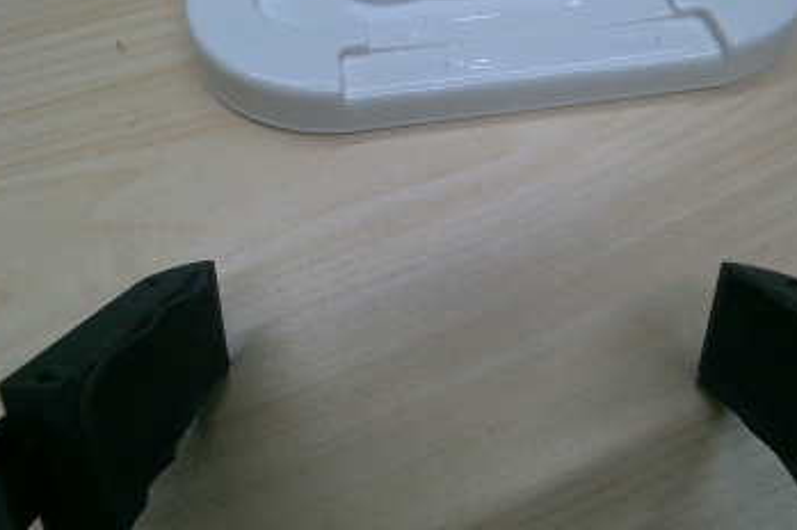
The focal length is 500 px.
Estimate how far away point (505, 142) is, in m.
0.121
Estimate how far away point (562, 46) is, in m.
0.120
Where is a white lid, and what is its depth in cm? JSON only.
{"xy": [334, 55], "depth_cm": 11.7}
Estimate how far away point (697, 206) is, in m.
0.113
